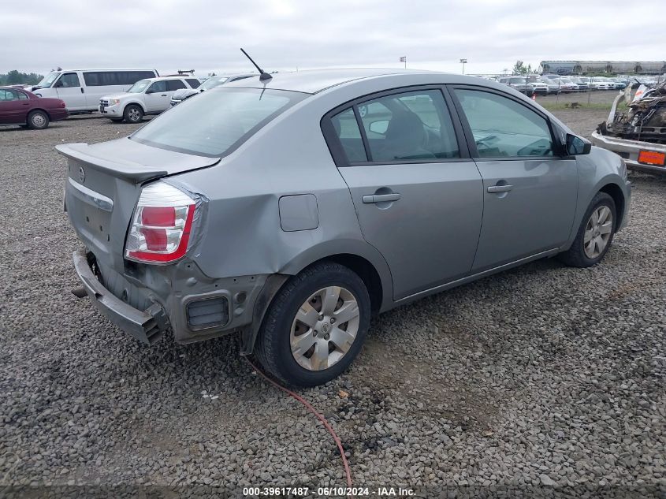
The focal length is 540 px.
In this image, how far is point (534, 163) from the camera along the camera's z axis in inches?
155

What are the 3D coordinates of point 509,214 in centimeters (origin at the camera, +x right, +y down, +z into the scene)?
(122, -24, 374)

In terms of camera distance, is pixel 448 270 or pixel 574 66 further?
pixel 574 66

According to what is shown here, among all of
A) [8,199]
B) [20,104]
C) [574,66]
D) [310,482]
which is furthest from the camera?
[574,66]

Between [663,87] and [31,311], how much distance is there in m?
9.09

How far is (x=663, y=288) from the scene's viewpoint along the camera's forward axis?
14.0 ft

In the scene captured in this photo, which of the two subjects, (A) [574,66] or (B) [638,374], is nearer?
(B) [638,374]

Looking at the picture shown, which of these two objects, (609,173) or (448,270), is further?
(609,173)

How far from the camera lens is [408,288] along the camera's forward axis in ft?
11.1

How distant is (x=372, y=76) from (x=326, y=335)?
1594 mm

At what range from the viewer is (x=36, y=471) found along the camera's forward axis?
2.46 meters

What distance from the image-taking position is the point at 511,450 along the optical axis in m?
2.61

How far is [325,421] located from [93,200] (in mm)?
1696

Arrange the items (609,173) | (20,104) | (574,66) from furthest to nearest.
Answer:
(574,66) → (20,104) → (609,173)

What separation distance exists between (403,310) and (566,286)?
1414 mm

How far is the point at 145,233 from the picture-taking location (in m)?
2.50

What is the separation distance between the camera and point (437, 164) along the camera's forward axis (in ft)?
11.1

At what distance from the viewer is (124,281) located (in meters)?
2.88

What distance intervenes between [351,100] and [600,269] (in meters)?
2.92

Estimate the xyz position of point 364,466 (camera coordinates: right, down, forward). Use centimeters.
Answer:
(15, 101, 252)

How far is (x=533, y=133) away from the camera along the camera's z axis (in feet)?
13.4

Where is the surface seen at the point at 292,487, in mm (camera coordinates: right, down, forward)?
(-182, 1055, 2402)

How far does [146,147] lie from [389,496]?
2302 millimetres
